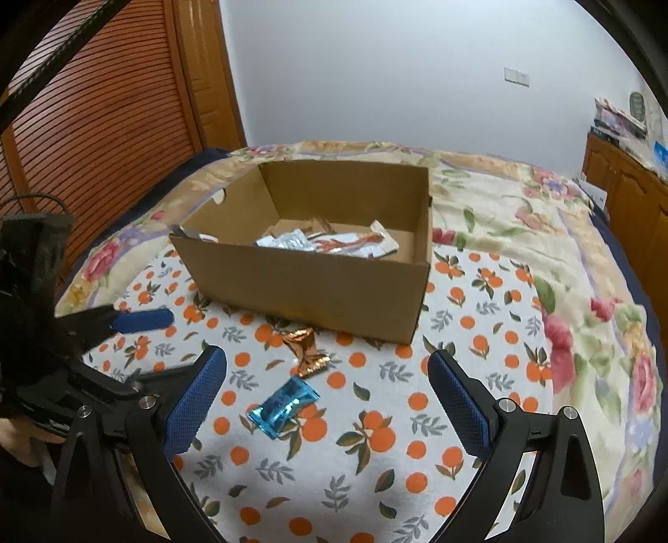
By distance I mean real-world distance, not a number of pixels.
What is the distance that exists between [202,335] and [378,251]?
289 millimetres

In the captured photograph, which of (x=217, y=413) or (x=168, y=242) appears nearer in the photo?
(x=217, y=413)

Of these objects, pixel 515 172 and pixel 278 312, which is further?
pixel 515 172

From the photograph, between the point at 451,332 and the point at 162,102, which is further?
the point at 162,102

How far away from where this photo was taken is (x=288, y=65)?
1322 millimetres

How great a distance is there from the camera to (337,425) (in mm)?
223

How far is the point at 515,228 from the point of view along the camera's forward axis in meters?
0.46

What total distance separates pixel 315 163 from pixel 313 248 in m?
0.15

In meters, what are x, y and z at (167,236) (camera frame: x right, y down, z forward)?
(-0.392, -0.100, 0.538)

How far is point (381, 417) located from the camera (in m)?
0.22

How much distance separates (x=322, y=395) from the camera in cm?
25.0

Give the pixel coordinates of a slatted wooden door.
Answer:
[84,125]

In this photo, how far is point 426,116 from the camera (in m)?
1.32

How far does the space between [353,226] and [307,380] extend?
0.969 feet

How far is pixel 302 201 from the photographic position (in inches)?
18.43

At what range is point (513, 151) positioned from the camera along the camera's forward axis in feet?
3.98

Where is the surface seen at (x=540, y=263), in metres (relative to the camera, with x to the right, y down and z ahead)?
(0.411, -0.026, 0.369)

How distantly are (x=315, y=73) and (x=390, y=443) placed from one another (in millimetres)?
1901
